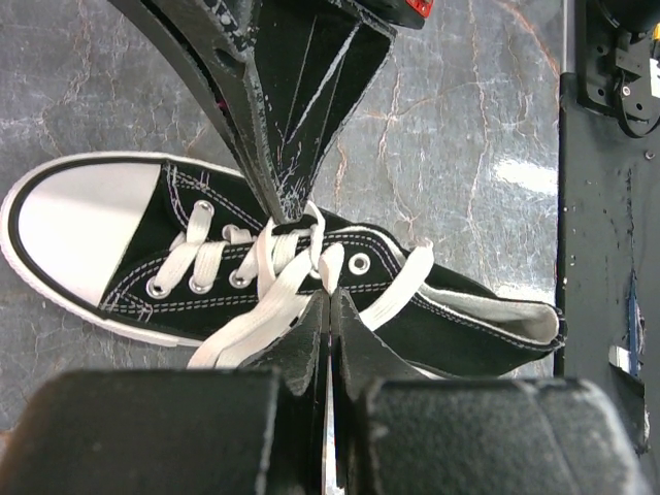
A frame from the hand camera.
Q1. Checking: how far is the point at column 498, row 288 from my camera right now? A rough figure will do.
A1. 27 cm

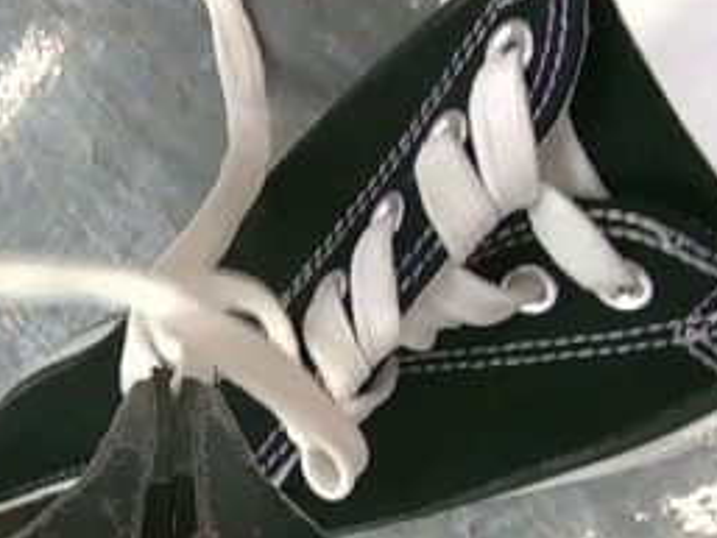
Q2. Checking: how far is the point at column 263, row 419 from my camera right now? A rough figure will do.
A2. 19 cm

